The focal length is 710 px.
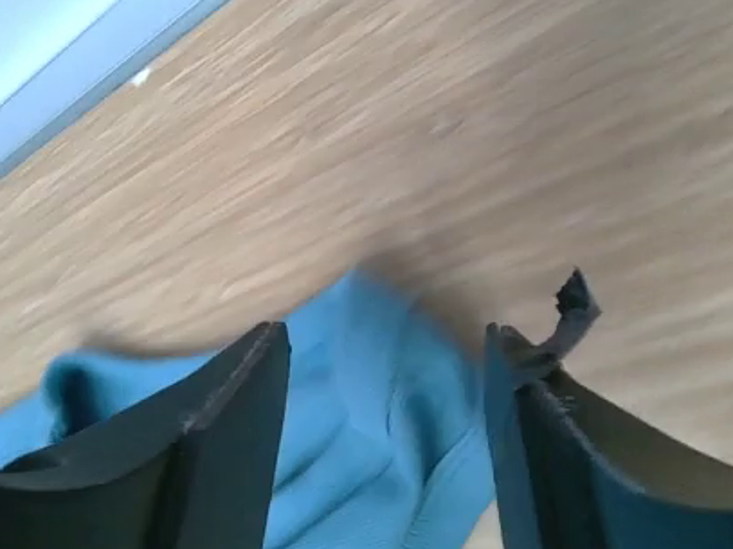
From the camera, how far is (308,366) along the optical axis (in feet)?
0.777

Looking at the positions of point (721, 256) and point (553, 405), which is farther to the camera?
point (721, 256)

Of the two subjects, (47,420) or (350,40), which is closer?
(350,40)

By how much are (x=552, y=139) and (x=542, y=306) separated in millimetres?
45

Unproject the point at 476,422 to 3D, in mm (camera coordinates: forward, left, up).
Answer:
(208, -33, -43)

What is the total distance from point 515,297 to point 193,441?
0.423 feet

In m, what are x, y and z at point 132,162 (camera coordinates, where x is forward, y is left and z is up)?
(0.271, 0.089, 0.043)

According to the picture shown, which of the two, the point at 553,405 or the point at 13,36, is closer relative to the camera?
the point at 553,405

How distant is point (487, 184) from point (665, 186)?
47mm

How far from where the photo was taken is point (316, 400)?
0.236 metres

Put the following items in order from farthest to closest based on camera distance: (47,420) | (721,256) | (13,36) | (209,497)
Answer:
1. (47,420)
2. (13,36)
3. (721,256)
4. (209,497)

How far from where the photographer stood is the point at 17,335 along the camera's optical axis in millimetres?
337

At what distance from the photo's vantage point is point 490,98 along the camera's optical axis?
0.620 ft

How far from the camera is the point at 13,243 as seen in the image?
0.325 m

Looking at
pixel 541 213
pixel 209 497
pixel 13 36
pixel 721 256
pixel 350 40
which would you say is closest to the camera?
pixel 209 497

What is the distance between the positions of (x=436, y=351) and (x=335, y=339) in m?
0.035

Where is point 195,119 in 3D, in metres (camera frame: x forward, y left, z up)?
(0.249, 0.060, 0.055)

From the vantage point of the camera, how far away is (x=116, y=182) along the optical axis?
279mm

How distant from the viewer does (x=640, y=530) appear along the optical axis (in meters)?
0.055

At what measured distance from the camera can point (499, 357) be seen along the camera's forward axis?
0.427ft

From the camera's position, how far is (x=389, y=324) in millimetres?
213

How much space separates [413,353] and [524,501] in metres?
0.108

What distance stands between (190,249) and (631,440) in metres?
0.206
